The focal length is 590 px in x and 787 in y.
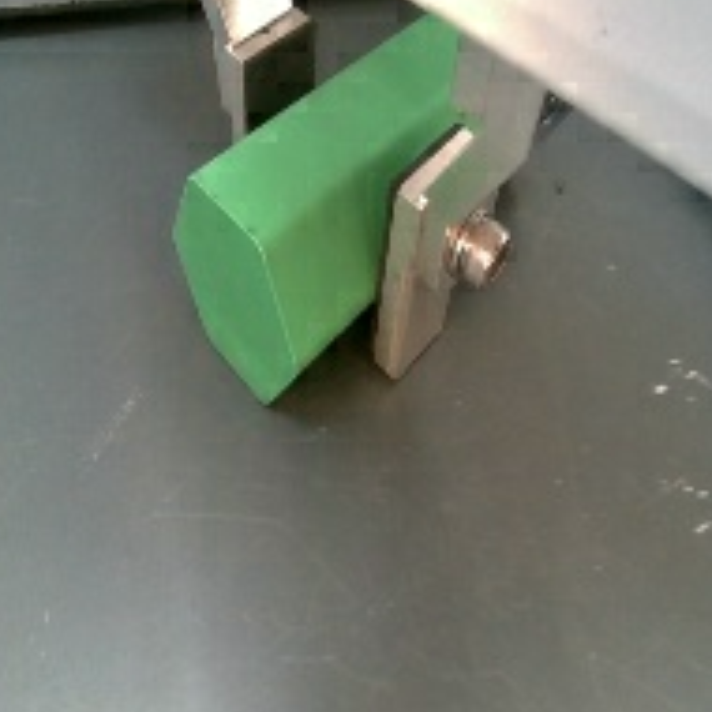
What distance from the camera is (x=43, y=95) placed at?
0.185 m

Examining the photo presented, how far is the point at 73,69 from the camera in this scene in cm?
19.3

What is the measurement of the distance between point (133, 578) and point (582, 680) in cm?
8.6

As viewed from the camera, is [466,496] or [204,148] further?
[204,148]

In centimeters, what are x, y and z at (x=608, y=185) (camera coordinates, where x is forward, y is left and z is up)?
(18.6, -7.6, 3.8)

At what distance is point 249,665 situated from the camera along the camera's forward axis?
0.104 m

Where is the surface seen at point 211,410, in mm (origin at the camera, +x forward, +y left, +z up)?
(131, 33, -9)

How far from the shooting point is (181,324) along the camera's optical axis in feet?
0.467

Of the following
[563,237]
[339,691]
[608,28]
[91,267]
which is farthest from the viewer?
[563,237]

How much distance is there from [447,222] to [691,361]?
0.078 m

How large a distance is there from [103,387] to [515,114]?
0.096 meters

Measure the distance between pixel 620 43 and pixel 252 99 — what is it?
0.286ft

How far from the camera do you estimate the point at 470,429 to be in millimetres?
135

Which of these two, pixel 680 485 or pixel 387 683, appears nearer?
pixel 387 683

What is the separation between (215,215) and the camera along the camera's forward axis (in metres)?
0.112

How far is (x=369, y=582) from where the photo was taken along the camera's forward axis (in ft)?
0.376

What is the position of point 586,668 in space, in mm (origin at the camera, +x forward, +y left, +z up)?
(111, -42, -43)

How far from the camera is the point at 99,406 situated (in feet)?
0.420

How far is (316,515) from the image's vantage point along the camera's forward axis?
12.1 cm

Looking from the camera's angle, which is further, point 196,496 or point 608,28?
point 196,496

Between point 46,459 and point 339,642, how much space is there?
0.226ft

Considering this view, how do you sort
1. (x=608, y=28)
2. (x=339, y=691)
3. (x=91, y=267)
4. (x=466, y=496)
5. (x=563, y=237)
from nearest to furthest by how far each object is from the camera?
(x=608, y=28)
(x=339, y=691)
(x=466, y=496)
(x=91, y=267)
(x=563, y=237)
